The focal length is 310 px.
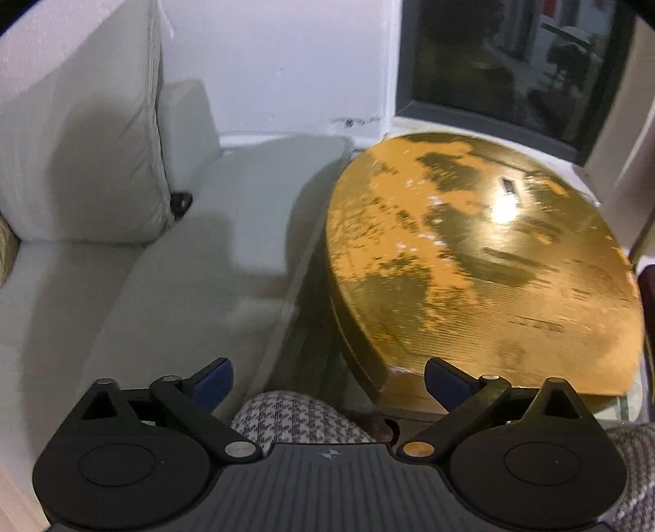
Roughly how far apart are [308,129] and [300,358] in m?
0.42

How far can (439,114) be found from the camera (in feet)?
1.69

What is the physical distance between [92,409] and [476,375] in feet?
0.65

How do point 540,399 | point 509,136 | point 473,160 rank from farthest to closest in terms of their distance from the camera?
point 509,136 → point 473,160 → point 540,399

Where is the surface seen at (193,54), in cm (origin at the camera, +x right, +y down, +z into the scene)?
(-25.3, -42.3, 38.6)

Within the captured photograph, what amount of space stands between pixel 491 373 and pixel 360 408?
0.14m

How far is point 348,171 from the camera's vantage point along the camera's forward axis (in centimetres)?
27.3

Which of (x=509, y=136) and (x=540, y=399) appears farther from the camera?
(x=509, y=136)

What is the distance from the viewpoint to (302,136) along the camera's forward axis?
0.47 meters

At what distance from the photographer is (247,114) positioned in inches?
19.50

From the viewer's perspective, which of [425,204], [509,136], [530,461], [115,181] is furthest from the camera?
[509,136]

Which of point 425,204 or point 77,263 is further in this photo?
point 77,263

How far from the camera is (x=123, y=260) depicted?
0.43 metres

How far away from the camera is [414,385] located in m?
0.19

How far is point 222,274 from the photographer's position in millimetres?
321

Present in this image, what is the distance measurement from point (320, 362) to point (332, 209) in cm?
15.0

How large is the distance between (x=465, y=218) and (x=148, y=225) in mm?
438

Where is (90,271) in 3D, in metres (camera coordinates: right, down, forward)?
(-0.447, -0.029, 0.428)

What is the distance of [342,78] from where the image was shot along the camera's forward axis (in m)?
0.41

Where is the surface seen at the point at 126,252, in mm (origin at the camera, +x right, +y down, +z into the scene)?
(-362, -62, 441)

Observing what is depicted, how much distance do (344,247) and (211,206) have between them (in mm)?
256

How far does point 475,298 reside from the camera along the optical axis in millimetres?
201
